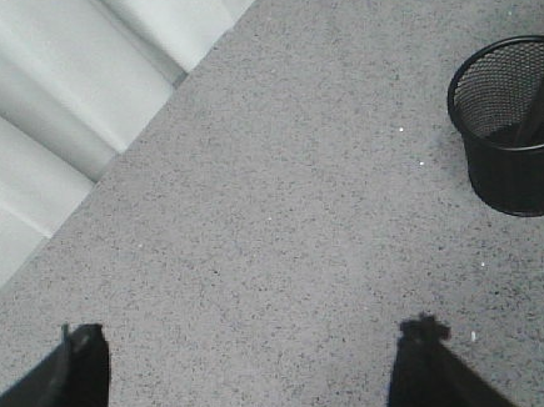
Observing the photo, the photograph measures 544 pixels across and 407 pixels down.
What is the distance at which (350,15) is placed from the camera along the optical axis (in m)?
0.61

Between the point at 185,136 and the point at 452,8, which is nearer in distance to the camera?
the point at 452,8

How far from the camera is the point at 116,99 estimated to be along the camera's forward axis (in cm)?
60.2

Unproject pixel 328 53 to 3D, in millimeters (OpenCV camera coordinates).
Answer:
(55, -146, 600)

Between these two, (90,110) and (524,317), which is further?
(90,110)

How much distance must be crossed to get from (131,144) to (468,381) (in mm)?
579

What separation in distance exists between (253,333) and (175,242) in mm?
121

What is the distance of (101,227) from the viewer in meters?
0.60

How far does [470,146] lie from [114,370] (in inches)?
13.09

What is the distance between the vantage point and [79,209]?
61.9 centimetres

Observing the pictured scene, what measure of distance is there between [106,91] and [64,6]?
0.292 ft

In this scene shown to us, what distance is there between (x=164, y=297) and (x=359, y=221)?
0.589 feet

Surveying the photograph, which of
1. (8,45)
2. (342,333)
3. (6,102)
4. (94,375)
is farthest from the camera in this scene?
(6,102)

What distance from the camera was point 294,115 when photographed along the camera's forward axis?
578 millimetres

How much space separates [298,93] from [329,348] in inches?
9.86

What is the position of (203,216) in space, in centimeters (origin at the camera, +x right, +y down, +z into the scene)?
(-6.3, 1.2, 55.8)

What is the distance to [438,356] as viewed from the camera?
0.10 m

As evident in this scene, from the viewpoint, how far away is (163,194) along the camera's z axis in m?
0.59

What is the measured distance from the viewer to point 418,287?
456 millimetres

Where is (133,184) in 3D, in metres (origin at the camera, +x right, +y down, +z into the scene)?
(-0.138, -0.019, 0.609)

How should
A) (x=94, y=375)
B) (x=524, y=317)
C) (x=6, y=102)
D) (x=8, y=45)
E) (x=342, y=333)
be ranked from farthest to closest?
1. (x=6, y=102)
2. (x=8, y=45)
3. (x=342, y=333)
4. (x=524, y=317)
5. (x=94, y=375)

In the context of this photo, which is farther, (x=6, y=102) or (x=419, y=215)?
(x=6, y=102)

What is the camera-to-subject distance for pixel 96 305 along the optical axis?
0.55m
